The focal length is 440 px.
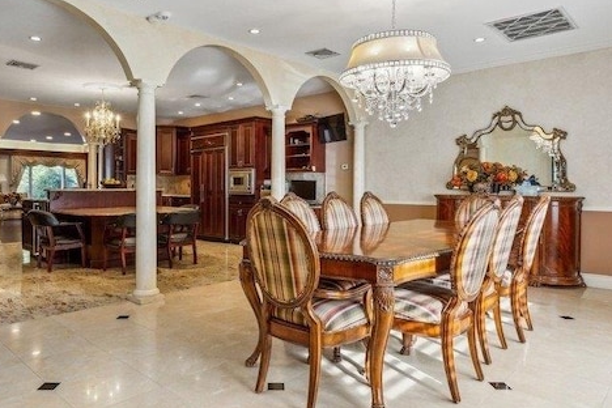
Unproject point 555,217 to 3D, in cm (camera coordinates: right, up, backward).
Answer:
(271, -14, -511)

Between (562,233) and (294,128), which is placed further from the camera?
(294,128)

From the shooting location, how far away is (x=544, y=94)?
5.45 meters

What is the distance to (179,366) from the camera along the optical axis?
2.74 metres

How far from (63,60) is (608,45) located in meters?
6.41

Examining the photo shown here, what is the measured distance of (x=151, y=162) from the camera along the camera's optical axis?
4146 millimetres

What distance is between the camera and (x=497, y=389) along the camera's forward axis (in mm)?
2585

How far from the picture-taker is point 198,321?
12.0 ft

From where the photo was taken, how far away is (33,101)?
7902mm

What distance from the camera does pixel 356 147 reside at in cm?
691

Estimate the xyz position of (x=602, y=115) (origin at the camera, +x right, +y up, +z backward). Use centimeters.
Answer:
(324, 98, -510)

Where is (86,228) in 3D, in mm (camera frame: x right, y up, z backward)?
(-2998, -330, -5893)

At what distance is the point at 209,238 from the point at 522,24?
6.43 metres

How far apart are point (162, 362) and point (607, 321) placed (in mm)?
3557

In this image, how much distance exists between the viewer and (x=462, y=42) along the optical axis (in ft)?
16.2

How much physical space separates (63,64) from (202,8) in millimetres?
2893

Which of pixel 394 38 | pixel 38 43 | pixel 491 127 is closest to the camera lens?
pixel 394 38

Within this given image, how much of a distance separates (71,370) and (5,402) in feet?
1.38

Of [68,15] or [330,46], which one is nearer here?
[68,15]

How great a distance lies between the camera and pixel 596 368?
2.91m

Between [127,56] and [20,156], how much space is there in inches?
530

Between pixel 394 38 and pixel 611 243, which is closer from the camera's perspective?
pixel 394 38

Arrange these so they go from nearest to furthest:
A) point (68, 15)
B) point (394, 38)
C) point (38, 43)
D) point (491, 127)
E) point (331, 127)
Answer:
point (394, 38)
point (68, 15)
point (38, 43)
point (491, 127)
point (331, 127)
